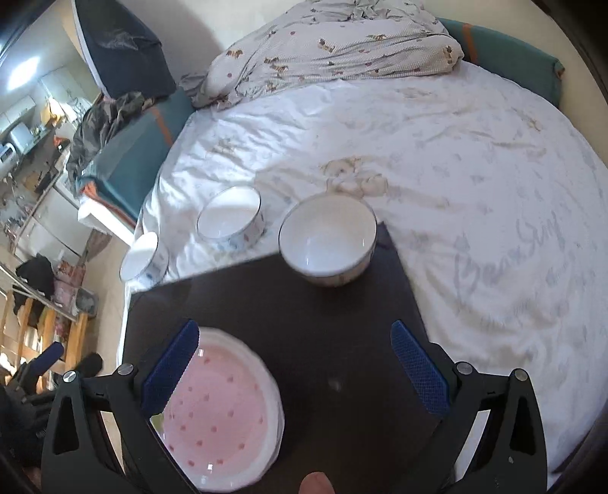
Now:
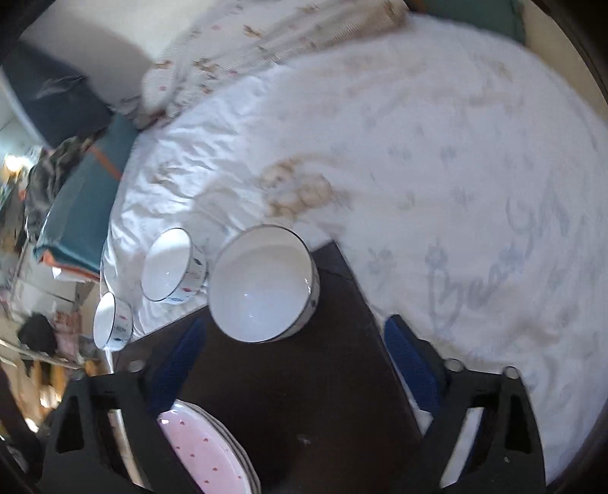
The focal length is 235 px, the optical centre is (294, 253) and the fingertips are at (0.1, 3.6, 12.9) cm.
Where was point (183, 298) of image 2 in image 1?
[239, 245]
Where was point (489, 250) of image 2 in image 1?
[500, 247]
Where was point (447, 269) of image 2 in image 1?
[469, 254]
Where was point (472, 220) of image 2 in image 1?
[490, 225]
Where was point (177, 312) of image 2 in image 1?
[224, 261]
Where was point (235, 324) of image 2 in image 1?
[304, 260]
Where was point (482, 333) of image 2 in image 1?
[492, 305]
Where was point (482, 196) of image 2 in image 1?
[499, 211]
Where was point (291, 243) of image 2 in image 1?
[360, 210]
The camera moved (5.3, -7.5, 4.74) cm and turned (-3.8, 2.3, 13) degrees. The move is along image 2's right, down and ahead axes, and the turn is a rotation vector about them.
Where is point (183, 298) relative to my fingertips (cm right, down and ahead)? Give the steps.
Same point in image 1: (239, 245)
Lens distortion: too large to triangulate
Depth by eye ≈ 29.2 cm
Right of the camera ≈ -15.2 cm
Down from the camera ≈ 6.2 cm
Offset = (right, down, depth) - fingertips = (-15.2, 6.2, 29.2) - (0.1, 3.6, 12.9) = (-15.3, 2.6, 16.3) cm
Would the fingertips close on that exact spot? no
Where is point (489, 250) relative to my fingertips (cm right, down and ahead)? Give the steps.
Same point in image 1: (500, 247)
Lens distortion: too large to triangulate
Depth by eye ≈ 16.8 cm
Right of the camera ≈ 18.8 cm
Down from the camera ≈ -0.3 cm
Offset = (right, down, depth) - fingertips = (18.8, -0.3, 16.8) - (0.1, 3.6, 12.9) = (18.7, -3.9, 3.9) cm
Would the fingertips close on that exact spot? no
